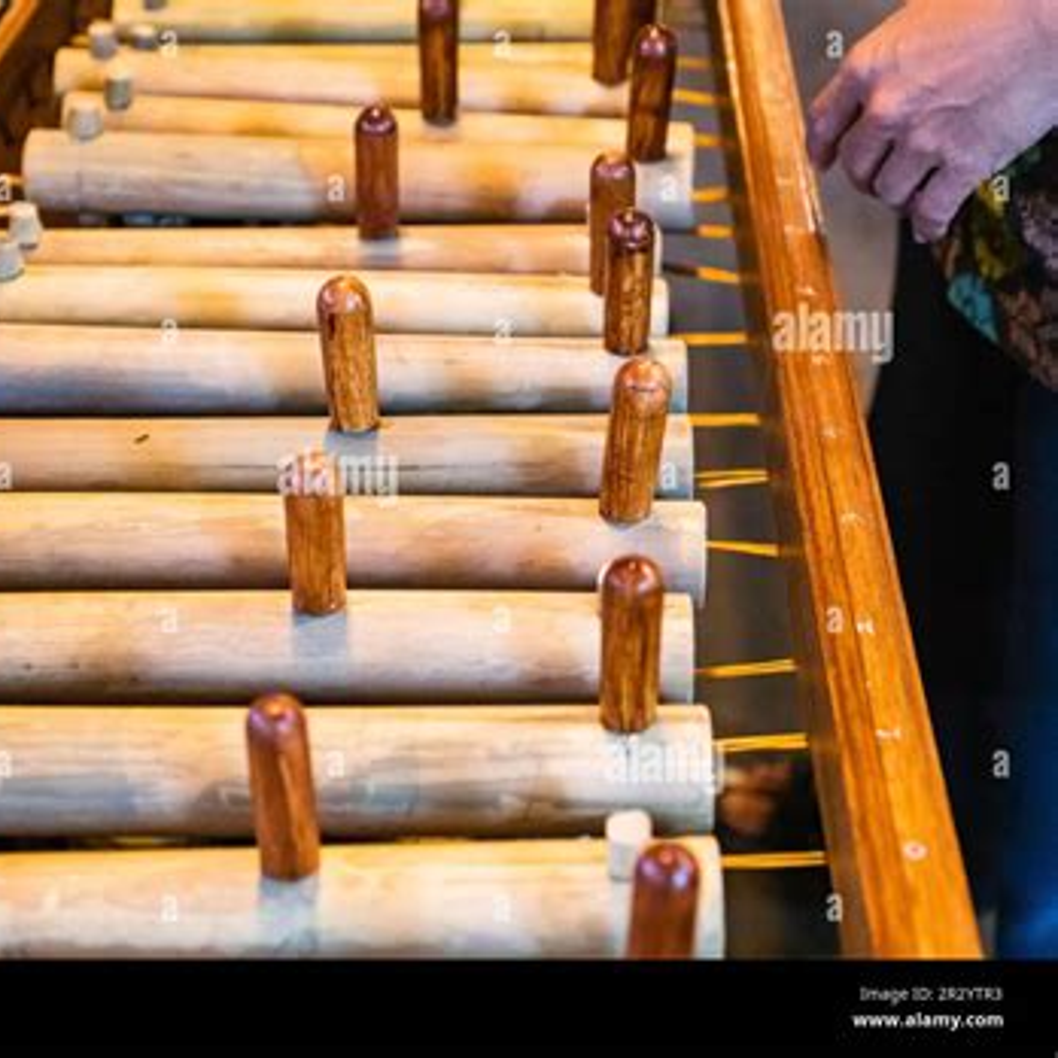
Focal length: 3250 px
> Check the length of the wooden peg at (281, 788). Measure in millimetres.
77 millimetres or so.
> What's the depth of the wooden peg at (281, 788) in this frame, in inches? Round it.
Roughly 52 inches.
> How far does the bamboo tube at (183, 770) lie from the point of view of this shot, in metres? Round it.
Estimated at 1.43 metres.
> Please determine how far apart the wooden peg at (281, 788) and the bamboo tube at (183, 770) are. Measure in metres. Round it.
Roughly 0.11 metres in a straight line.
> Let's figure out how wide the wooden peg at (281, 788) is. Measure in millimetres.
24 millimetres
